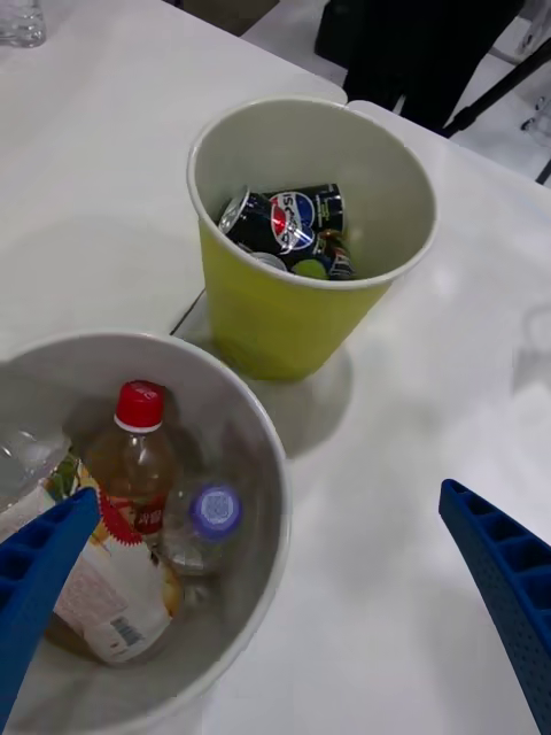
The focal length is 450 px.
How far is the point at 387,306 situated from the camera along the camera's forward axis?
0.606 m

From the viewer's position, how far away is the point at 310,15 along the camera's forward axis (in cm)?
237.9

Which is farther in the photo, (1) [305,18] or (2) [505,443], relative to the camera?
(1) [305,18]

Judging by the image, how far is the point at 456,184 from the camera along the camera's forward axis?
0.737 m

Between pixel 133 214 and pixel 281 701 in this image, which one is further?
pixel 133 214

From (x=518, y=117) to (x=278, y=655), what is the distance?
2705 mm

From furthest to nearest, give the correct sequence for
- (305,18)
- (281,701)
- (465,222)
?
(305,18)
(465,222)
(281,701)

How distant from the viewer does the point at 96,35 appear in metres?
0.758

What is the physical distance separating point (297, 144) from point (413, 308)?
278mm

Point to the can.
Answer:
(281, 219)

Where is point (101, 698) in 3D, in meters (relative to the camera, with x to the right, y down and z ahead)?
(-0.089, 0.170, 0.231)

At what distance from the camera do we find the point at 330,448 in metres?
0.506

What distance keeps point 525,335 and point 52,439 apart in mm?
598

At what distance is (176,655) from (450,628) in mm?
310

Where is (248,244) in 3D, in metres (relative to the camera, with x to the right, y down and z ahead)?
(-0.023, -0.112, 0.401)

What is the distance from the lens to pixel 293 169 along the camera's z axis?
454mm

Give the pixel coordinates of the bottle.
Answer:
(131,459)

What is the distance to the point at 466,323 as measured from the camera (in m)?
0.615

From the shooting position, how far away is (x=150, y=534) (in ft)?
1.053
